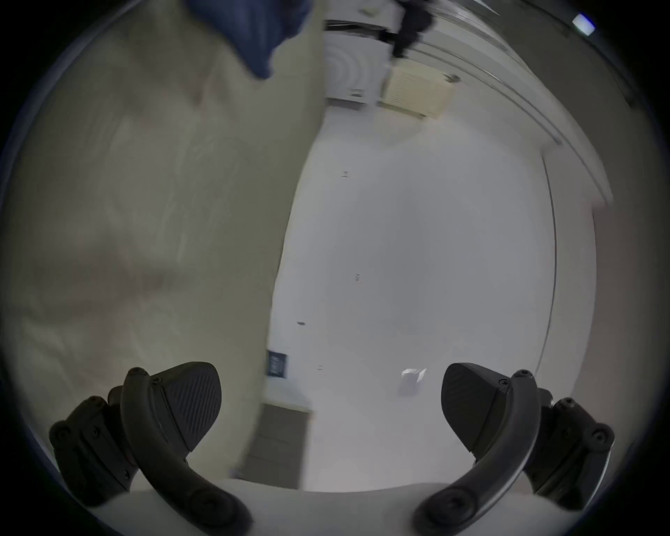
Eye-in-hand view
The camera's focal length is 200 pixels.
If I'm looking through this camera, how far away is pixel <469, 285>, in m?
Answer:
1.182 metres
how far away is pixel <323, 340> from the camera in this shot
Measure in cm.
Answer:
115.3 centimetres
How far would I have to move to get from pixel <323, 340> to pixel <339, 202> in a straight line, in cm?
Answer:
86.1 centimetres
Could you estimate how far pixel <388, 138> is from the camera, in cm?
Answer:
126.1 centimetres
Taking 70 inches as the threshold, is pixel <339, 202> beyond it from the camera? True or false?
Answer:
false
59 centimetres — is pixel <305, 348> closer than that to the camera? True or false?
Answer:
false
